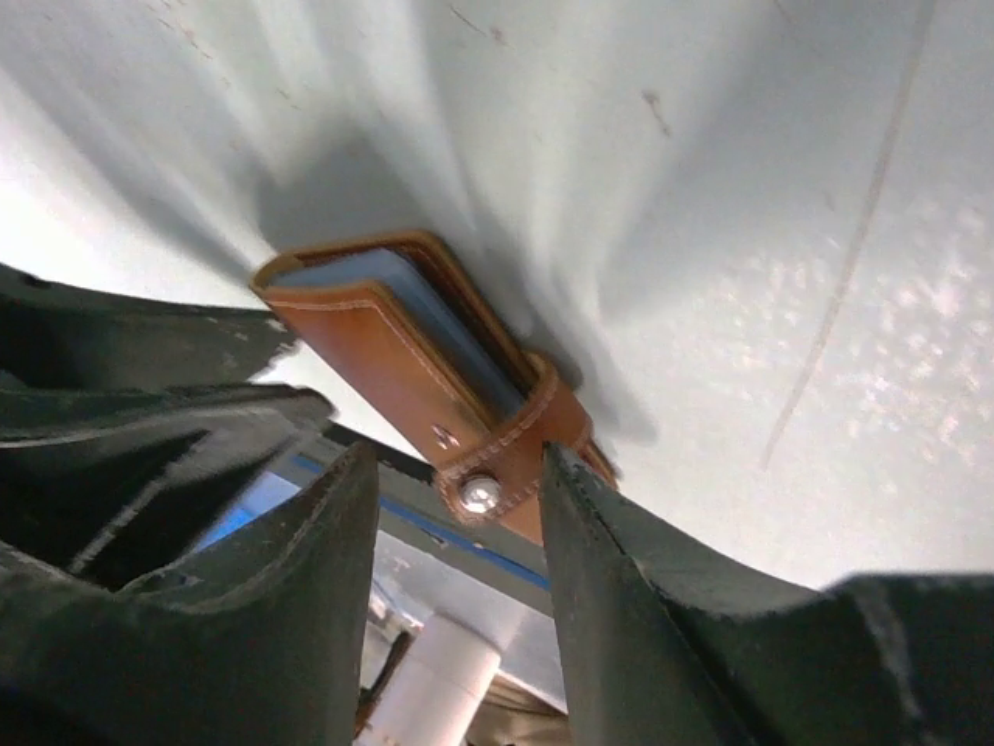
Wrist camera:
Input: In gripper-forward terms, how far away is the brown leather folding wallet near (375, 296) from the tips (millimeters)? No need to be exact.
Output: 19 mm
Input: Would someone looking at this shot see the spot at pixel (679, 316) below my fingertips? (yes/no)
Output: no
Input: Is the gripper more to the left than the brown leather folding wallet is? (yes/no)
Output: no
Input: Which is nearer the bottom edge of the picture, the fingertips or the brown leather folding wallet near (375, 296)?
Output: the fingertips
